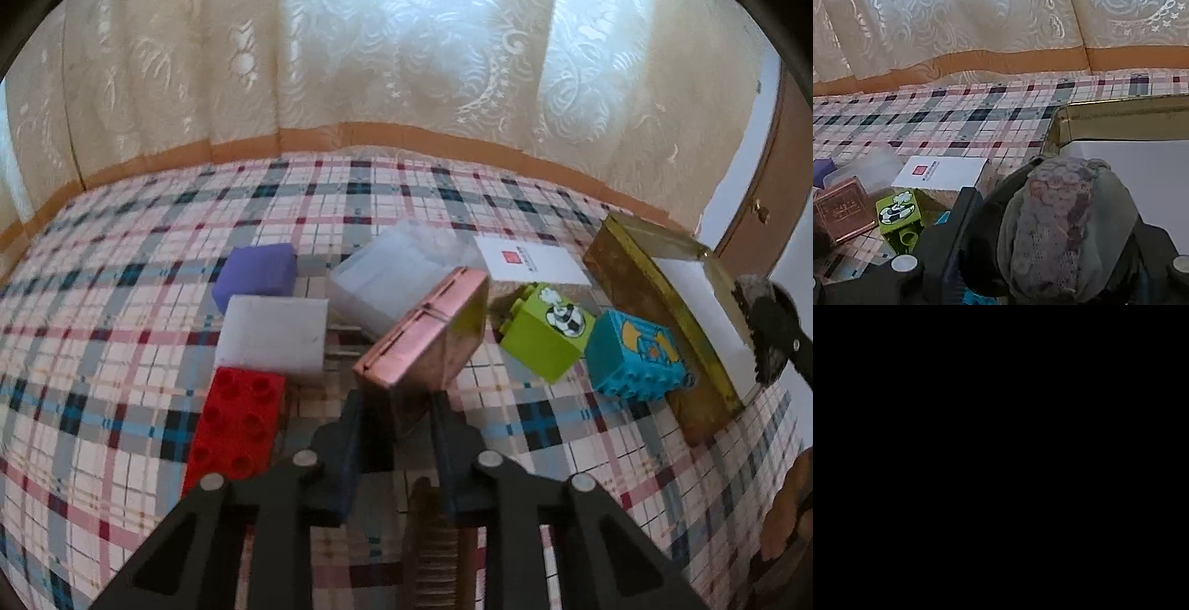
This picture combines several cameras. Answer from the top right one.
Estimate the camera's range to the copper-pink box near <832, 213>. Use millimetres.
259mm
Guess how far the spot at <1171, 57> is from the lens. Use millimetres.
356mm
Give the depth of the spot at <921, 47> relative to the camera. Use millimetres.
470mm
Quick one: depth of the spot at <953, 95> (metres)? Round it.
0.45m
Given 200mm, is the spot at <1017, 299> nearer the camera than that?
yes
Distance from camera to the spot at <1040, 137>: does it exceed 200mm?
yes
